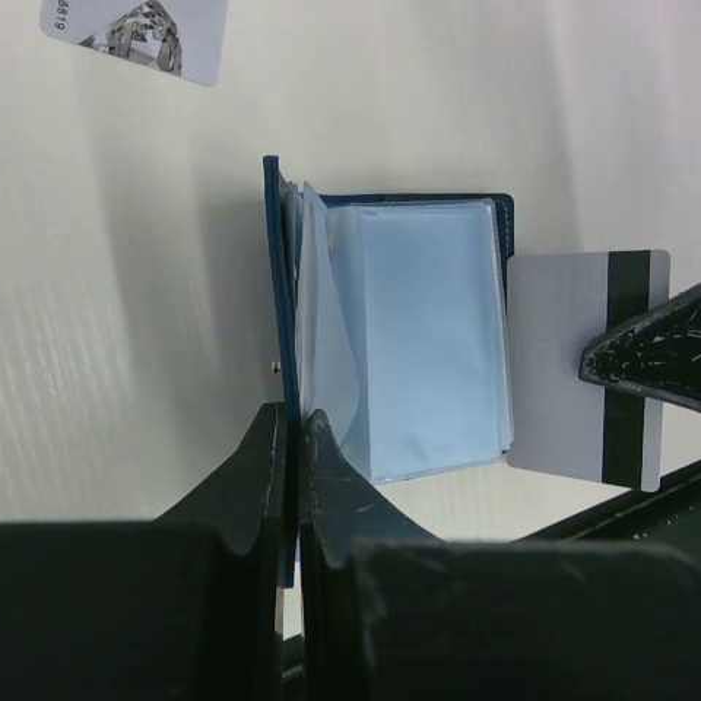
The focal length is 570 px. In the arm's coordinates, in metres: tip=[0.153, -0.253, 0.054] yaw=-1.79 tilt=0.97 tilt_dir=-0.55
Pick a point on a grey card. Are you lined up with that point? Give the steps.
Grey card: pixel (577, 430)
Where the gripper would land, going straight down: (236, 412)
Error right in the image ≈ 0.122 m
Error up in the image ≈ -0.009 m
Image right, in the arm's axes = (cos(yaw), sin(yaw)) = (cos(-1.79), sin(-1.79)) = (-0.217, -0.976)
Image up, in the arm's axes = (-sin(yaw), cos(yaw)) = (0.976, -0.217)
Move = error right × image right + error up × image up = 0.122 × (-0.217, -0.976) + (-0.009) × (0.976, -0.217) = (-0.035, -0.117) m
Target = tip + move = (0.153, -0.253) + (-0.035, -0.117) = (0.118, -0.370) m
Length of the move = √((-0.035)² + (-0.117)²) = 0.122 m
Lined up (within 0.02 m)? 0.122 ≥ 0.02, so no
